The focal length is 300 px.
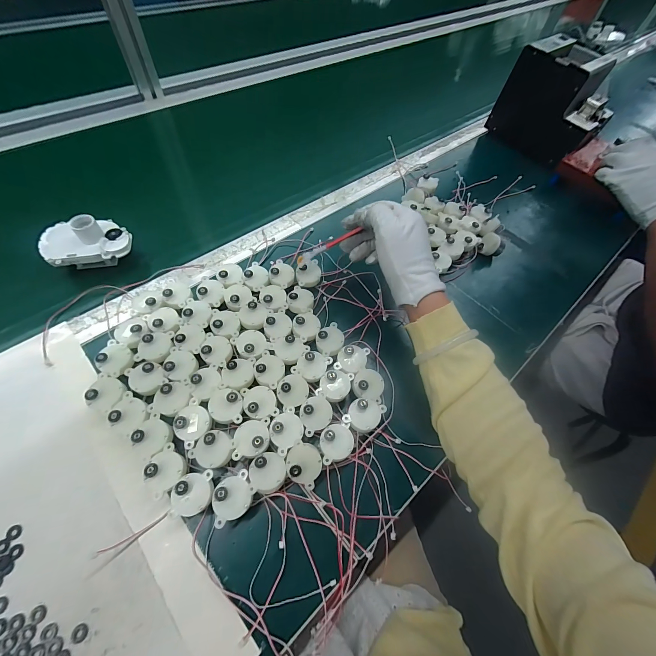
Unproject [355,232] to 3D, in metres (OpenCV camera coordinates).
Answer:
(0.031, -0.106, 0.333)

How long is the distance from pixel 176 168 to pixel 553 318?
86.3 cm

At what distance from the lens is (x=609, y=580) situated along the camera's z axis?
0.618ft

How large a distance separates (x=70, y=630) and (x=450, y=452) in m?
0.336

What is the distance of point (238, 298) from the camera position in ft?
1.153

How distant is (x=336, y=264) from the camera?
419 millimetres

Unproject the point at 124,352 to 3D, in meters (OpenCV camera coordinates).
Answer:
(-0.212, 0.025, 0.311)

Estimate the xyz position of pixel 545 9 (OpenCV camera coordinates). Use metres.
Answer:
(0.933, -1.369, 1.285)

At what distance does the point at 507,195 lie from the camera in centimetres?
53.1

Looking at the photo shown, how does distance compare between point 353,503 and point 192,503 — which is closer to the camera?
point 192,503

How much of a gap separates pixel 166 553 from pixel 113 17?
801 mm

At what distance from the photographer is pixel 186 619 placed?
0.230 meters

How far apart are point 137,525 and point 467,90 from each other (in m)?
2.724

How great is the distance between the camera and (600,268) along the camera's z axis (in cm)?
45.9

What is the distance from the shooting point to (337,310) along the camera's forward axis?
38.1 cm

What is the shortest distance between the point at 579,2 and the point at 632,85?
1.781ft

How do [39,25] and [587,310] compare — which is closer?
[587,310]

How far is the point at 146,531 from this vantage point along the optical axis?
0.845 feet

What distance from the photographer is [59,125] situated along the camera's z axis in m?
0.573

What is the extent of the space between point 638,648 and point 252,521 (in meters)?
0.261

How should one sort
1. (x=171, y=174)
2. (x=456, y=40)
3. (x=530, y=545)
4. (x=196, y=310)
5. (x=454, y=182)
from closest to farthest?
(x=530, y=545) → (x=196, y=310) → (x=454, y=182) → (x=171, y=174) → (x=456, y=40)

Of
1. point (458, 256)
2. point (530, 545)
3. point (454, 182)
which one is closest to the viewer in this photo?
point (530, 545)

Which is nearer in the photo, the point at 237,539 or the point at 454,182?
the point at 237,539
